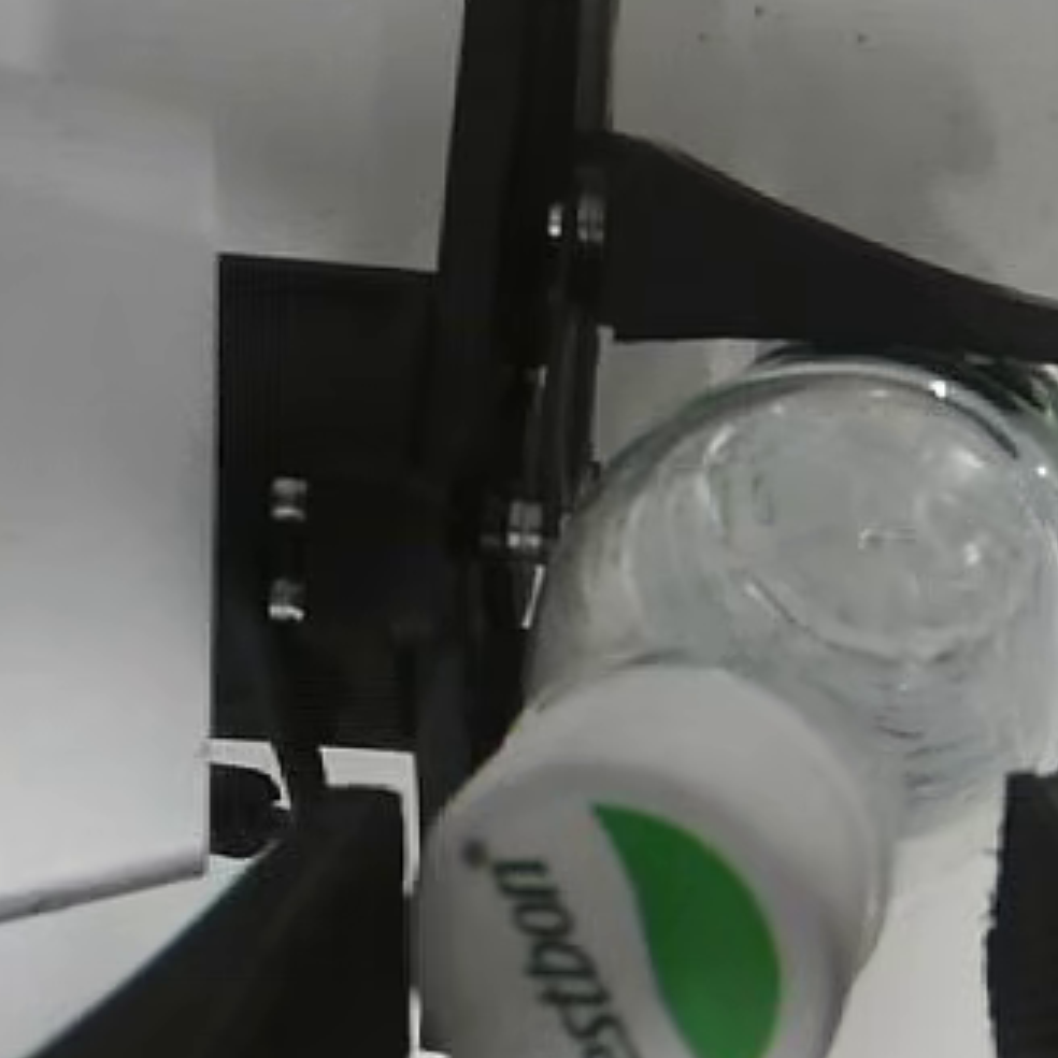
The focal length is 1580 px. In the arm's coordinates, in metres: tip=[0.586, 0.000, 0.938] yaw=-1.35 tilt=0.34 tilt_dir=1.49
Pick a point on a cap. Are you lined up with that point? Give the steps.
Cap: pixel (649, 956)
Going straight down, the gripper lands at: (702, 893)
Error right in the picture ≈ 0.002 m
Error up in the picture ≈ 0.006 m, ignoring height (the point only appears below the landing spot because of the viewpoint)
Picture right, in the arm's axes = (cos(yaw), sin(yaw)) = (cos(-1.35), sin(-1.35)) = (0.219, -0.976)
Picture up, in the arm's axes = (-sin(yaw), cos(yaw)) = (0.976, 0.219)
Move = error right × picture right + error up × picture up = 0.002 × (0.219, -0.976) + 0.006 × (0.976, 0.219) = (0.006, -0.001) m
New position = tip + move = (0.586, 0.000) + (0.006, -0.001) = (0.592, -0.001) m
Distance to move = √(0.006² + (-0.001)²) = 0.006 m
Lined up (within 0.02 m)? 0.006 < 0.02, so yes
